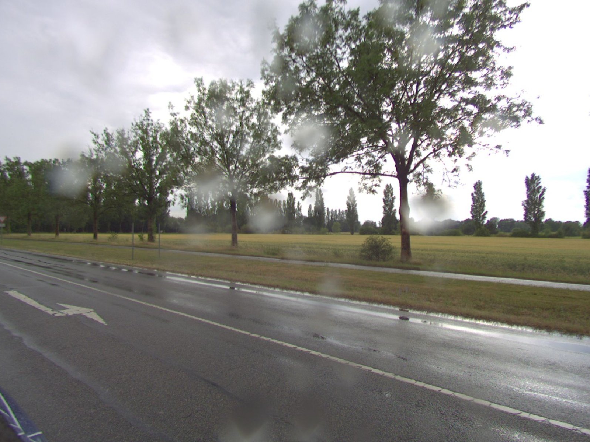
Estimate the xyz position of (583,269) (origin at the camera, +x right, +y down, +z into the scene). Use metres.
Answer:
(13.50, 2.22, 17.16)

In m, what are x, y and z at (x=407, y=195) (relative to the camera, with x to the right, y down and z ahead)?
(5.44, -1.20, 17.75)

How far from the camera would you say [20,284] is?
32.0ft

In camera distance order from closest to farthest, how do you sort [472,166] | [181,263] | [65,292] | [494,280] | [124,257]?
[65,292] < [494,280] < [181,263] < [472,166] < [124,257]

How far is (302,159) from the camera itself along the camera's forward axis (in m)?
17.1

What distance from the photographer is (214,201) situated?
2872 cm

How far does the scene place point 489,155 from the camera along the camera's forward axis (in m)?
20.2

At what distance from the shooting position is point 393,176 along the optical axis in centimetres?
1823

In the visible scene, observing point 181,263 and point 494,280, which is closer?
point 494,280

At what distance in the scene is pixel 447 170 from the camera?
19280 millimetres

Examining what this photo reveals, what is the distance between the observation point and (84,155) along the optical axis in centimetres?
4326

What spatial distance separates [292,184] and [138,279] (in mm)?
11731

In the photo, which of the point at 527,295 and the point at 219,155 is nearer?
the point at 527,295

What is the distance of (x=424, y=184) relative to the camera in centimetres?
2001

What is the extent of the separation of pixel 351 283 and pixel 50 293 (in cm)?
789

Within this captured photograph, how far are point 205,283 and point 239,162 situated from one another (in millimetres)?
16267

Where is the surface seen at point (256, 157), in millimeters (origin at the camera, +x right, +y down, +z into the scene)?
(-2559, -4123, 24606)

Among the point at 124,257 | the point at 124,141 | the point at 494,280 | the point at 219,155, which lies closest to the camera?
the point at 494,280

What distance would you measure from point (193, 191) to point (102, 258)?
840 cm

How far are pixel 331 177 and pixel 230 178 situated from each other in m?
10.1

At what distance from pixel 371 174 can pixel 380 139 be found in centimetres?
687

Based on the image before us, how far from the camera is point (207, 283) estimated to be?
1084cm

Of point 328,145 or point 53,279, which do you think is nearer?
point 53,279
